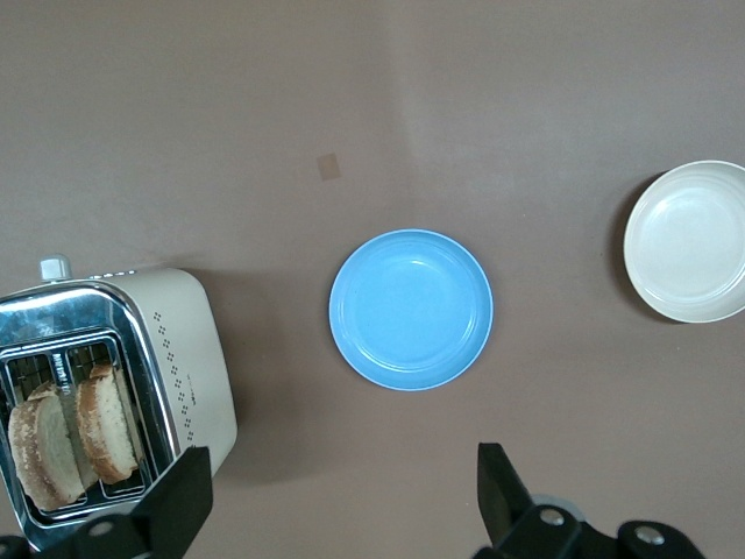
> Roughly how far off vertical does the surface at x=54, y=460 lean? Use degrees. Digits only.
4
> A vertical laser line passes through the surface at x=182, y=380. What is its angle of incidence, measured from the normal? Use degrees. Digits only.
88
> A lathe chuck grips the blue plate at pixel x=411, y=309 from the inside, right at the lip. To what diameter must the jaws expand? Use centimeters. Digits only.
18.4
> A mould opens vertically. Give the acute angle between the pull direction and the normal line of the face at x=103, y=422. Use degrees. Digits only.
80
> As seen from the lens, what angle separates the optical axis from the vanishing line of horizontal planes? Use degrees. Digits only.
85
